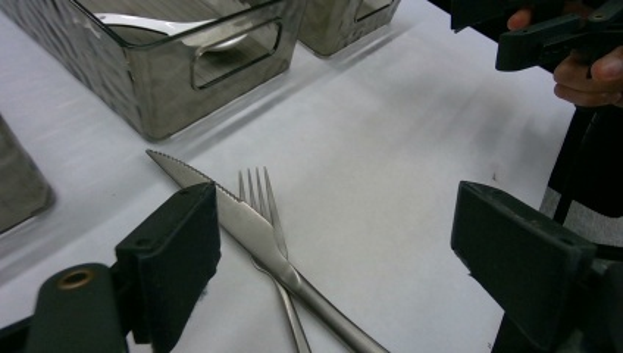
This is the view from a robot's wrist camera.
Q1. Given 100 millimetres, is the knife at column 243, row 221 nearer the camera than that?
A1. no

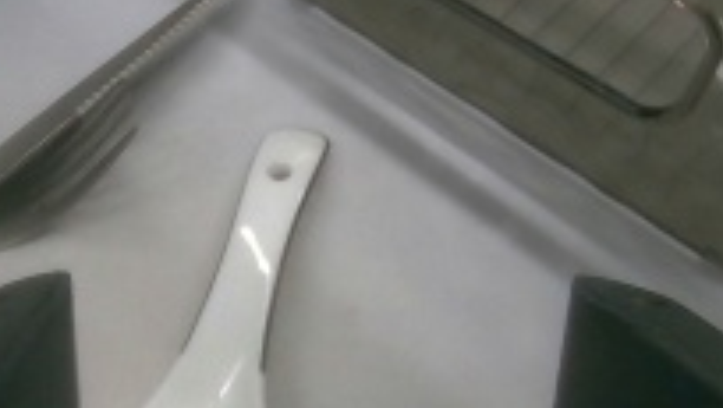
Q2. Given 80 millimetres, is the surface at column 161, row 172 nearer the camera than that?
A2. no

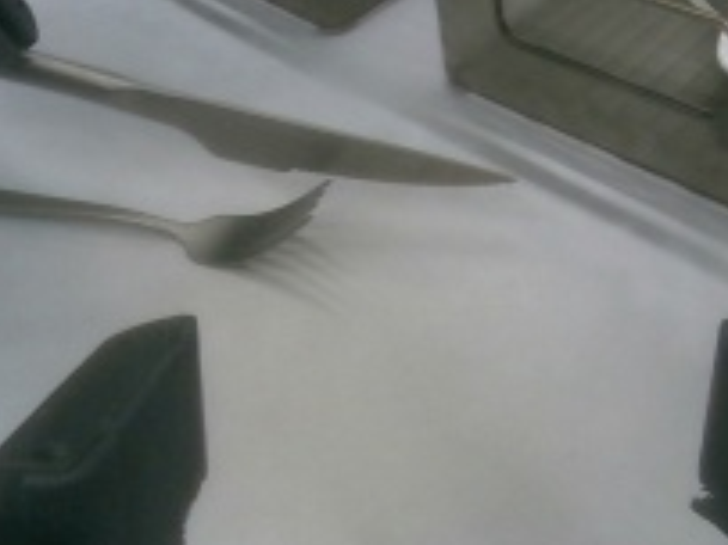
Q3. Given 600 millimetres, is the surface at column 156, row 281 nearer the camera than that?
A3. yes

